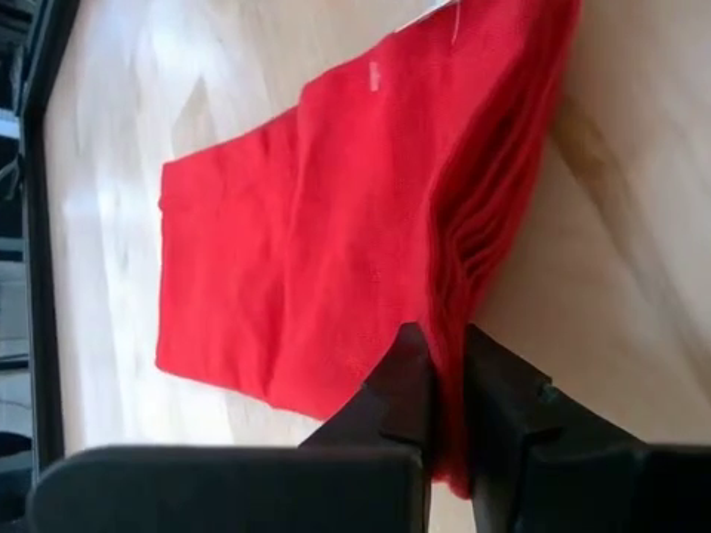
Compare the depth of pixel (296,111) and pixel (502,508). Which is farther?
Answer: pixel (296,111)
Depth of pixel (252,258) from the viewer in millimetres? Roughly is fine. Digits only.
Answer: 209
If I'm looking through this camera, how far away is pixel (86,138) in millimetres? Roughly is fine. Digits only.
Answer: 463
Is pixel (406,57) nearer to the camera than pixel (108,319), or the other way round?
Answer: pixel (406,57)
Need depth of pixel (276,99) from the camera. Report lengths in millimetres. Roughly is fine. Digits only.
Answer: 221
how far between pixel (86,138) and pixel (252,258)
Report lengths in millimetres. Roughly is fine. Digits only.
Answer: 345
What's the as-the-crow-flies distance from pixel (502,508) to pixel (296,111) in millimetres? Roughly is fine. Digits only.
Answer: 156
How far off is pixel (406,57) from pixel (108,319) in millimetres? Roughly is fine. Digits only.
Answer: 333
